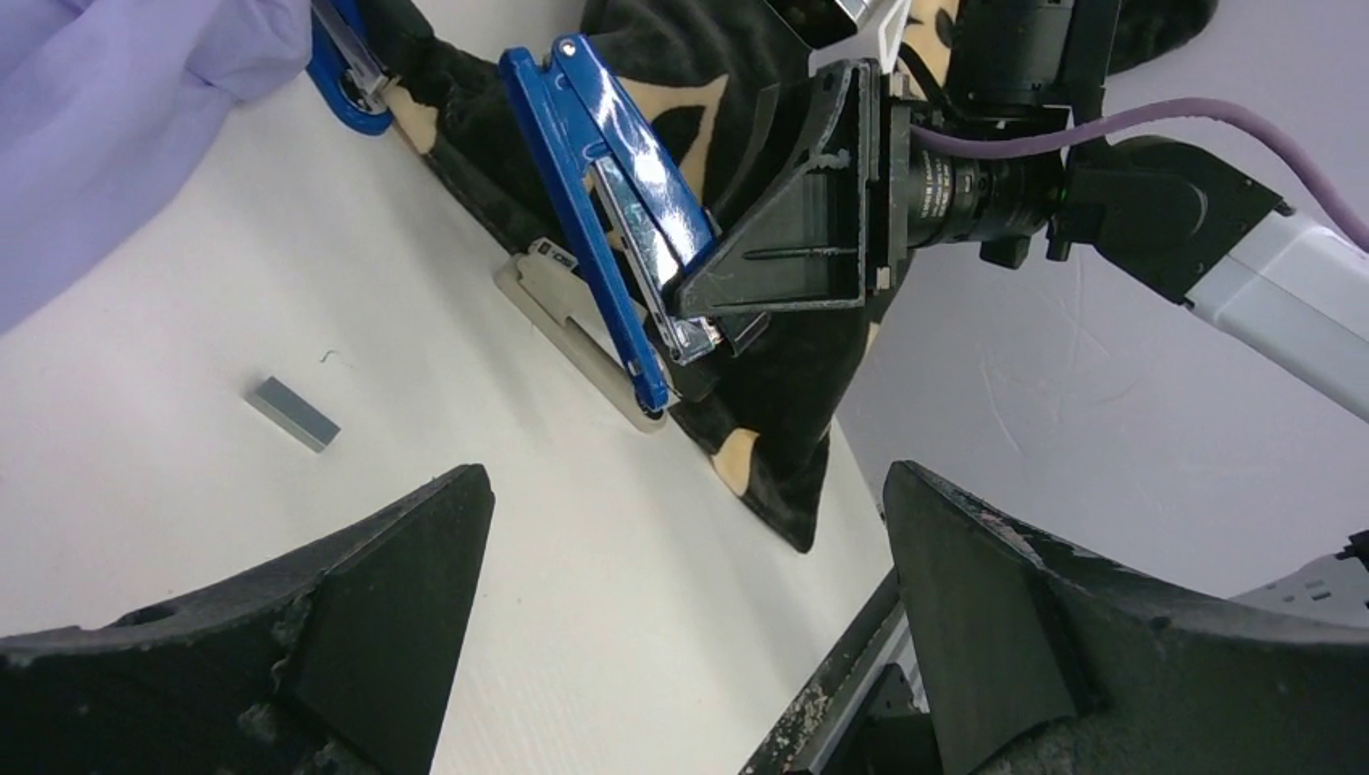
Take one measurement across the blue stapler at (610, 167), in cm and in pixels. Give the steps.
Physical size: about 13.6 cm
Edge pixels: (555, 42), (695, 360)
Apparent size = sqrt((695 - 555)^2 + (360 - 42)^2) = 347 px
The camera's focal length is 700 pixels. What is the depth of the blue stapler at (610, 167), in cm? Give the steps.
Distance from the camera = focal length * physical size / apparent size = 700 * 13.6 / 347 = 27.4 cm
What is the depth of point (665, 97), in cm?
42.0
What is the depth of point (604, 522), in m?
0.426
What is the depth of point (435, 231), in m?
0.410
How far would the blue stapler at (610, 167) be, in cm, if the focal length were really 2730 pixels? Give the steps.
Distance from the camera = focal length * physical size / apparent size = 2730 * 13.6 / 347 = 107.0 cm
